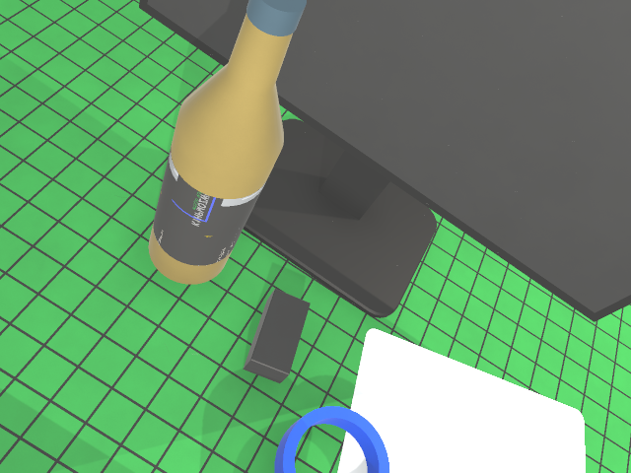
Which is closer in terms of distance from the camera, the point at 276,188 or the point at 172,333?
the point at 172,333

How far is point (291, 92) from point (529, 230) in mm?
253

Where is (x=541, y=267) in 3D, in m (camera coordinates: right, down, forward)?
(0.214, 0.029, 0.544)

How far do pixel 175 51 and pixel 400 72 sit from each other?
32.3 centimetres

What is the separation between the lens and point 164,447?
462 millimetres

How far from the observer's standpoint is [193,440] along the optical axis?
18.60 inches

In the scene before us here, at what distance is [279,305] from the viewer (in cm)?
52.8

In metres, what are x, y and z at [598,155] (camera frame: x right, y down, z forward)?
(0.216, -0.062, 0.439)

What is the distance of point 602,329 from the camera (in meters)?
0.70

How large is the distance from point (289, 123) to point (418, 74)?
0.770 feet

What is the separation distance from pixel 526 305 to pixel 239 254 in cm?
34.4

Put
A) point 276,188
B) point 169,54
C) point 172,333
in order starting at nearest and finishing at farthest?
1. point 172,333
2. point 276,188
3. point 169,54

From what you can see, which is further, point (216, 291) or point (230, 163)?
point (216, 291)

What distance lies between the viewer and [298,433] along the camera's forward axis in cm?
48.0

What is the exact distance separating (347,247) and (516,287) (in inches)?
8.69

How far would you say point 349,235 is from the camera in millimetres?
620

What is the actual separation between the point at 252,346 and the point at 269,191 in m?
0.17

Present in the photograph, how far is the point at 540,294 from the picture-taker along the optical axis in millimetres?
689

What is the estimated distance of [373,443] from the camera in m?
0.50

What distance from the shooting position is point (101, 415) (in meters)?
0.46

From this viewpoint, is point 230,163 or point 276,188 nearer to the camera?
point 230,163

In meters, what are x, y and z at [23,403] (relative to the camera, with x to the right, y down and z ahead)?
(-0.225, 0.129, 0.443)

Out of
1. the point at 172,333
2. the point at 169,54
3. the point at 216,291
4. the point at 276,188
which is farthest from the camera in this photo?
the point at 169,54
